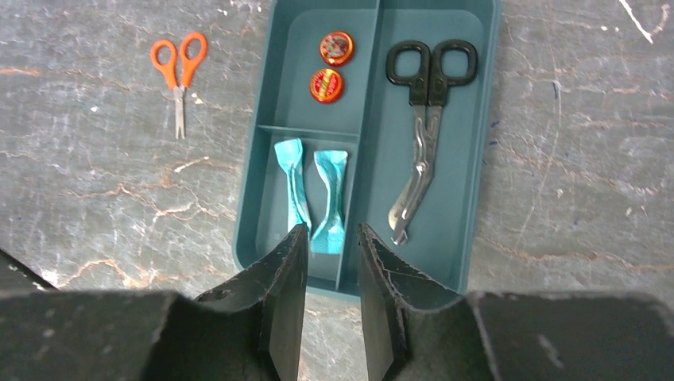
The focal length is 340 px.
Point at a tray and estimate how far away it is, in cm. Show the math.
Position in the image: (361, 125)
Edges: (251, 127), (481, 156)
Apparent span = sqrt((481 - 251)^2 + (156 - 127)^2) = 232 px
True span: about 15.3 cm
Depth = focal length * true span / apparent span = 340 * 15.3 / 232 = 22.4 cm
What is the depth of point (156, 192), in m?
0.291
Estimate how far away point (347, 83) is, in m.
0.259
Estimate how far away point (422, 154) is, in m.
0.237
